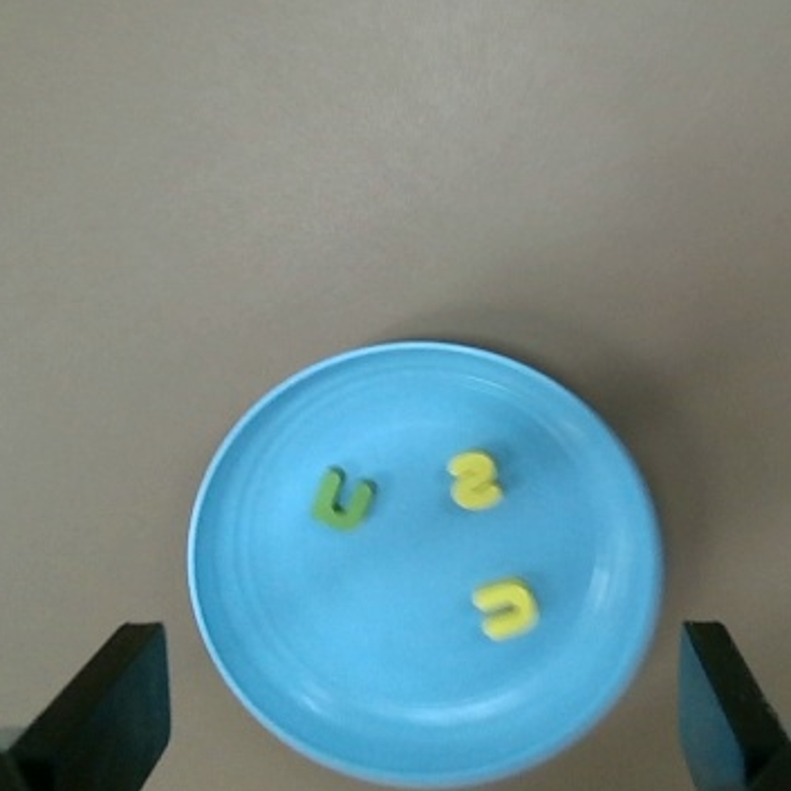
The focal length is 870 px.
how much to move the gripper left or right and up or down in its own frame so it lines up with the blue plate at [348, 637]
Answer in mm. 50 millimeters to the left and 103 millimeters down.
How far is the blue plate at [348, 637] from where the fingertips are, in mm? 245 millimeters.
